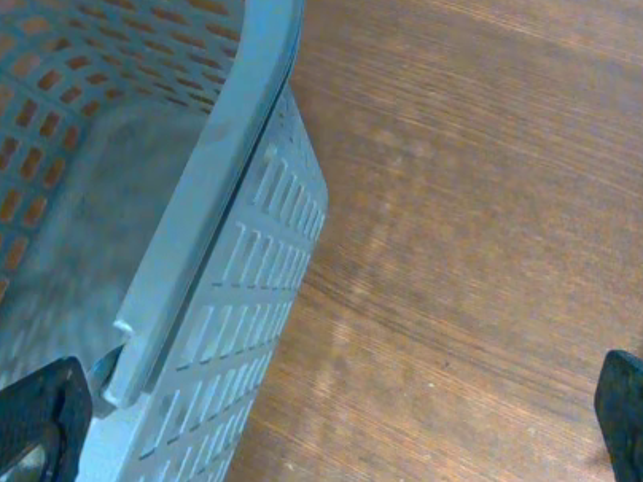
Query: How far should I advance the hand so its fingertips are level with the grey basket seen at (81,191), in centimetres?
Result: 32.7
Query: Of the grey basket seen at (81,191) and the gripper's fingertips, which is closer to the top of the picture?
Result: the grey basket seen at (81,191)
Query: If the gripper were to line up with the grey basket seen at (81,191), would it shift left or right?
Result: left
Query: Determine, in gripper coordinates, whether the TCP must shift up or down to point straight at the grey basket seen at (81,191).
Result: down
